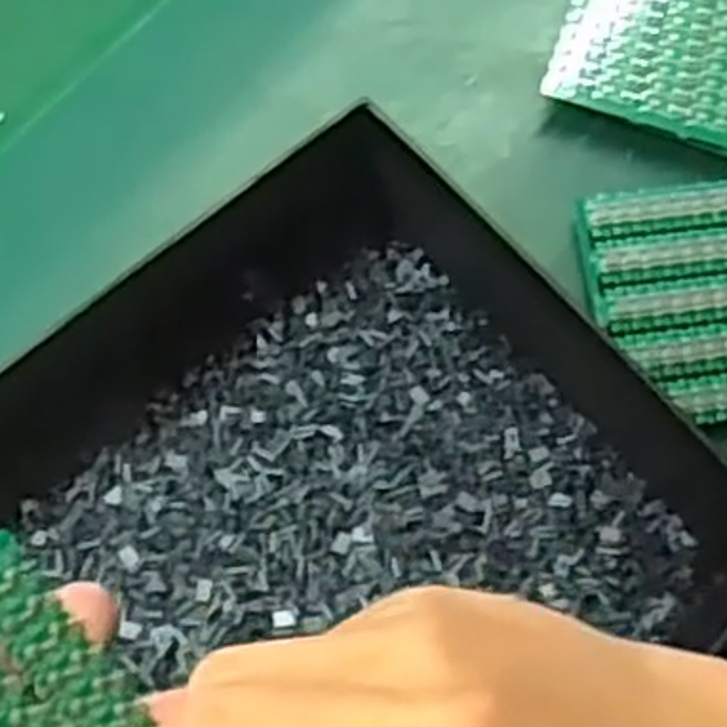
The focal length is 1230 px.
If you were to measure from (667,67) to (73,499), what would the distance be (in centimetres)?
25.9

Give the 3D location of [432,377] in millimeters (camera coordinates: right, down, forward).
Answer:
(22, 4, 392)

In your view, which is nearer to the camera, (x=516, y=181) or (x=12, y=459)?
(x=12, y=459)

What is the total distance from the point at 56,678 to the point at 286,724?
0.070m

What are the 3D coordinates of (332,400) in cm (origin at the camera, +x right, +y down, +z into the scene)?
(-0.9, 1.1, 38.9)

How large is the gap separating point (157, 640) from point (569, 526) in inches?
4.91

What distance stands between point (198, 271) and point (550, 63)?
0.164 meters

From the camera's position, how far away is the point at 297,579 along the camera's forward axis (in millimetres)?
363

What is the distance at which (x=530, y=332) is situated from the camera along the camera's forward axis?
1.306ft

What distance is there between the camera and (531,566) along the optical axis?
37.5 centimetres

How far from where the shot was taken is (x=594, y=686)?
244 millimetres

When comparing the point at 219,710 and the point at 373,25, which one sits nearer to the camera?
the point at 219,710

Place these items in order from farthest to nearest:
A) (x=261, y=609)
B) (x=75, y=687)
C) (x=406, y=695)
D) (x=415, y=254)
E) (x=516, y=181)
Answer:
(x=516, y=181) > (x=415, y=254) > (x=261, y=609) > (x=75, y=687) > (x=406, y=695)

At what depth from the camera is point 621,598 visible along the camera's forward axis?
1.239 ft

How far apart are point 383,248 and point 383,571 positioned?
0.109m

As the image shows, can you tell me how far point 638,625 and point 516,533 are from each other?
0.047 metres

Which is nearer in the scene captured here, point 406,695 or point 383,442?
point 406,695

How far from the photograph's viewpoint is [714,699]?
0.848ft

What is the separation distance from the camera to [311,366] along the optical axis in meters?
0.393

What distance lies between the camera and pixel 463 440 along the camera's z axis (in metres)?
0.386

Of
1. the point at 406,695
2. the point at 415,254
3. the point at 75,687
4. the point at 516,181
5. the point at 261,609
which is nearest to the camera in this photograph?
the point at 406,695

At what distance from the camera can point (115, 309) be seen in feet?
1.291

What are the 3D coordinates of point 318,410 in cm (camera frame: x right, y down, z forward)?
(-1.3, 1.4, 38.8)
